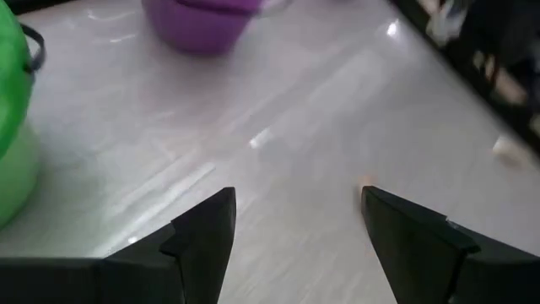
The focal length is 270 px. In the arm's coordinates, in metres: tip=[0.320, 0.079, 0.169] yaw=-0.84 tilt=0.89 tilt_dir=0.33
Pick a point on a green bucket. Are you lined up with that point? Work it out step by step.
Green bucket: at (19, 64)
Where the gripper would land if lowered vertically: (201, 249)
Gap right in the picture ≈ -0.115 m
Gap up in the picture ≈ 0.055 m
Picture right, in the arm's axes = (cos(yaw), sin(yaw)) = (cos(-0.84), sin(-0.84)) = (0.667, -0.745)
Picture up, in the arm's axes = (-sin(yaw), cos(yaw)) = (0.745, 0.667)
Move = gap right × picture right + gap up × picture up = -0.115 × (0.667, -0.745) + 0.055 × (0.745, 0.667) = (-0.036, 0.122) m
Goal = tip + move = (0.320, 0.079) + (-0.036, 0.122) = (0.284, 0.201) m
Length of the move = √((-0.036)² + 0.122²) = 0.127 m
Lined up (within 0.02 m)? 0.127 ≥ 0.02, so no
